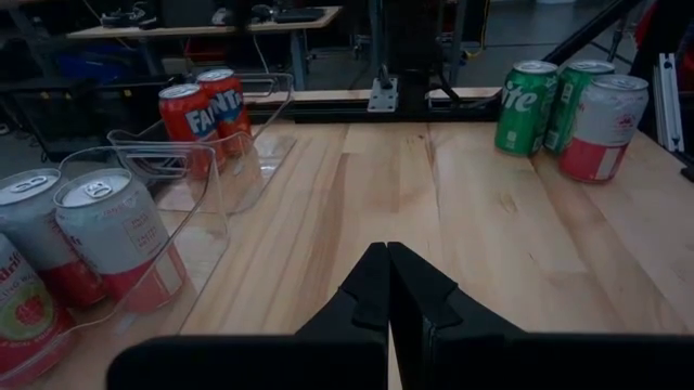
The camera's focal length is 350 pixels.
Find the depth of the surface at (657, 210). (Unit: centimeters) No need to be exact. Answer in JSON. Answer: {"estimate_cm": 40}
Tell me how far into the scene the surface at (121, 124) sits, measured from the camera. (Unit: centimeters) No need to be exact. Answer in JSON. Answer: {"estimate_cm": 242}
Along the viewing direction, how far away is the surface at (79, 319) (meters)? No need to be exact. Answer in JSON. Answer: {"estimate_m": 0.32}
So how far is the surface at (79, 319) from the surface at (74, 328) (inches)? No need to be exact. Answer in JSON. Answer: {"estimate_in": 1}
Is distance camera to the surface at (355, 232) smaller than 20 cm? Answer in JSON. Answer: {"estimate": false}
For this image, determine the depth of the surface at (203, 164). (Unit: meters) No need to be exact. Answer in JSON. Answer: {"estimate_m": 0.51}
